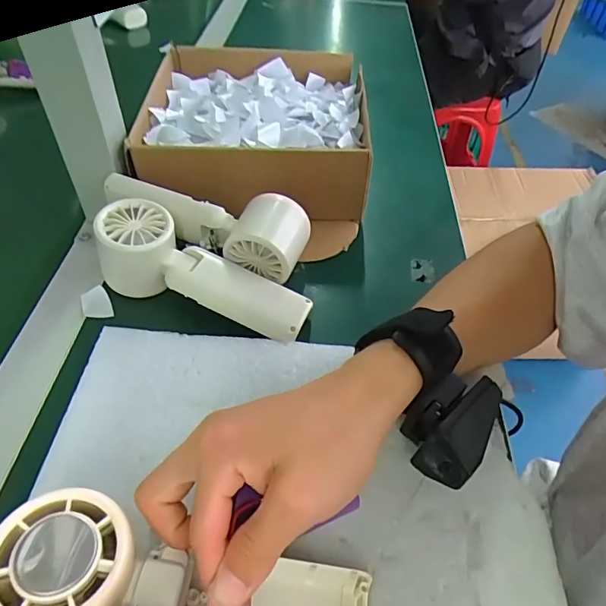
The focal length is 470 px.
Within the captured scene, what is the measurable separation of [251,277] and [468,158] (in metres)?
1.792

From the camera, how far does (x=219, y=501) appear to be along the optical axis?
0.201 meters

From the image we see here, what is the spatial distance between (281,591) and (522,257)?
249 mm

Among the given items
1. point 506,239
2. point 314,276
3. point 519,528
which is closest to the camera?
point 519,528

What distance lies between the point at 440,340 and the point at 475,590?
0.410 feet

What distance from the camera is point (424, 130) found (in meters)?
0.581

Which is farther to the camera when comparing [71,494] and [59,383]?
[59,383]

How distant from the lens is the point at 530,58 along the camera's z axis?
1258mm

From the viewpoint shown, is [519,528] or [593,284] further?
[593,284]

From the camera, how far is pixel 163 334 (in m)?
0.328

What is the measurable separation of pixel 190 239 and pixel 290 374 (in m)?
0.149

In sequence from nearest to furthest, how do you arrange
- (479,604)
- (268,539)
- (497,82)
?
(268,539) < (479,604) < (497,82)

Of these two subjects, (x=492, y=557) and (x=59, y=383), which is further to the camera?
(x=59, y=383)

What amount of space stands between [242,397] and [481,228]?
1.004 m

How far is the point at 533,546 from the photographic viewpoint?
0.249 m

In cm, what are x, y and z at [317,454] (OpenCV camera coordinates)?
(0.6, 6.4, 19.7)

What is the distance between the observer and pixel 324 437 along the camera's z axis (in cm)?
20.3

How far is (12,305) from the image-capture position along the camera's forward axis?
0.594 metres

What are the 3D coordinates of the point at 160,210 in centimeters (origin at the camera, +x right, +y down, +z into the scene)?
(-10.6, -6.8, 34.7)

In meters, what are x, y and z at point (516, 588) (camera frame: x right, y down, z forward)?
(0.107, 0.143, 0.234)

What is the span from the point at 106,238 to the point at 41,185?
253mm

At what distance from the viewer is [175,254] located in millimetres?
349

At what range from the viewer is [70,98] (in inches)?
13.46
